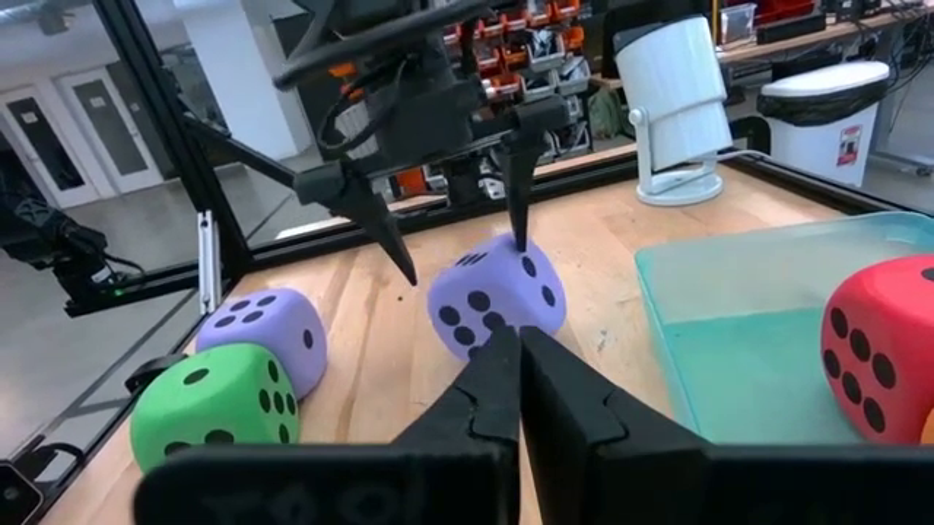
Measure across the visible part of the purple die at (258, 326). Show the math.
Actual size ≈ 9.8 cm
Edge pixels: (219, 308), (326, 358)
Apparent size = √((326 − 219)² + (358 − 308)²) = 118 px
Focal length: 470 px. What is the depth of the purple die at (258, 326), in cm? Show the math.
Depth = focal length × actual size / apparent size = 470 × 9.8 / 118 = 39.0 cm
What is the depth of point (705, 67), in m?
0.498
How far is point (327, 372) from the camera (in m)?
0.428
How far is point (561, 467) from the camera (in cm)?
7.1
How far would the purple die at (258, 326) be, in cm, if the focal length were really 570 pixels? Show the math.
Depth = focal length × actual size / apparent size = 570 × 9.8 / 118 = 47.3 cm
